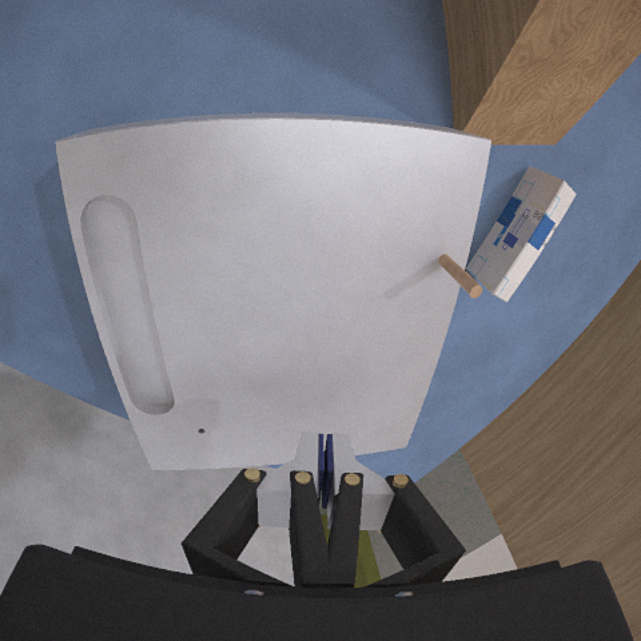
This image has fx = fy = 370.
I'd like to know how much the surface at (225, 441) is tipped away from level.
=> 0 deg
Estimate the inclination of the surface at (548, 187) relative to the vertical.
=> 0 deg
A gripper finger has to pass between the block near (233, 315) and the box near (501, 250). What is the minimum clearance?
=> 1.2 in
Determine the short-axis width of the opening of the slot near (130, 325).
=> 0.9 in
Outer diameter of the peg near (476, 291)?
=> 0.2 in
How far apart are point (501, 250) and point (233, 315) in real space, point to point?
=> 5.8 in
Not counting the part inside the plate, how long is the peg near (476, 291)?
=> 1.1 in
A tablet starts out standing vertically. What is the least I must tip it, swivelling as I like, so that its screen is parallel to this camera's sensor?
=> 53 deg
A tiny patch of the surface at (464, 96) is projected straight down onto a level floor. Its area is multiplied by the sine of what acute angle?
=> 0 deg
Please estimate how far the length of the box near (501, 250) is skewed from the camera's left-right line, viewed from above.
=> 62 deg
